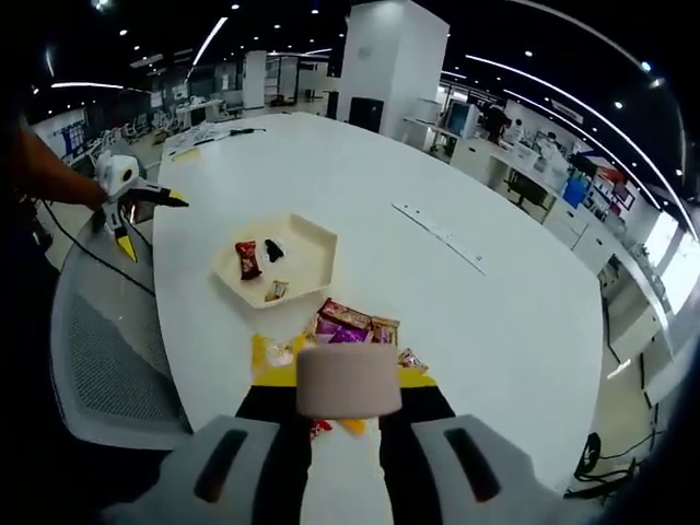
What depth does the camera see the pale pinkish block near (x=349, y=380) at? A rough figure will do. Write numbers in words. two inches
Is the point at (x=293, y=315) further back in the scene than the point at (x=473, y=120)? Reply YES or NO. NO
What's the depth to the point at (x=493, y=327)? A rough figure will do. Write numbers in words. thirteen inches
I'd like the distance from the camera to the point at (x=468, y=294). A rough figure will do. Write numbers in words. fifteen inches
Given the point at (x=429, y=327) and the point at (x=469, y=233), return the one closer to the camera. the point at (x=429, y=327)
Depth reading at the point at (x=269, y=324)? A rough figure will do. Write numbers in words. twelve inches
